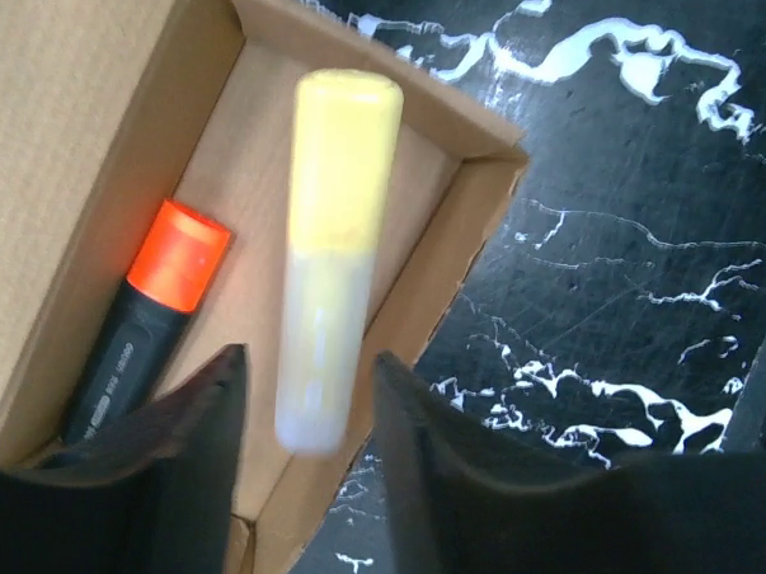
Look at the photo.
Prompt: Would carrying the blurred yellow marker seen at column 334, row 238 to the black-and-orange marker seen at column 158, row 313 move it farther from the camera or closer to the camera?
a. closer
b. farther
Response: b

Prompt: Right or left? Which way must the black-and-orange marker seen at column 158, row 313 be moved for it to appear horizontally centred in the photo?
a. right
b. left
Response: a

Prompt: From this view, does the blurred yellow marker seen at column 334, row 238 appear narrower than 2 inches?
a. Yes
b. No
Response: a

